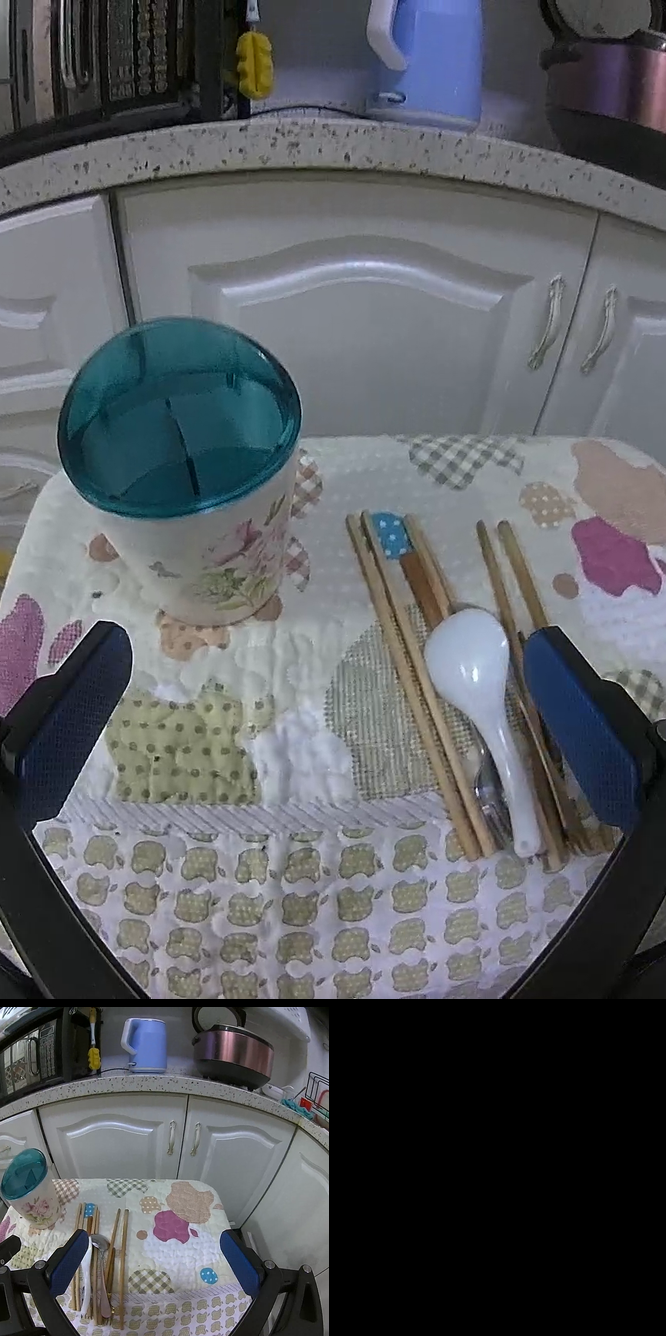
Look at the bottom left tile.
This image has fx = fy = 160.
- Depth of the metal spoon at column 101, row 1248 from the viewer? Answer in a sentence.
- The camera is 24.2 centimeters from the metal spoon at column 101, row 1248.
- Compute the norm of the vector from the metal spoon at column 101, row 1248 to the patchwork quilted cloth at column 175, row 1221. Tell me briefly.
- ~15.7 centimeters
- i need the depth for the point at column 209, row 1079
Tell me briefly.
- About 49.7 centimeters.
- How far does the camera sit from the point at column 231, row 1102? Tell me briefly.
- Close to 37.6 centimeters.
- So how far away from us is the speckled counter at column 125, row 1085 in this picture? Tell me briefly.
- Maybe 32.1 centimeters.
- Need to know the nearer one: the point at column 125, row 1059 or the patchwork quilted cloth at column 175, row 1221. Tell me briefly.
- Closer: the patchwork quilted cloth at column 175, row 1221
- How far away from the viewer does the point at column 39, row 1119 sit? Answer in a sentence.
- It's roughly 35.1 centimeters from the lens.
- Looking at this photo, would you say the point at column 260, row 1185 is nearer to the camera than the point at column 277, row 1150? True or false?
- False
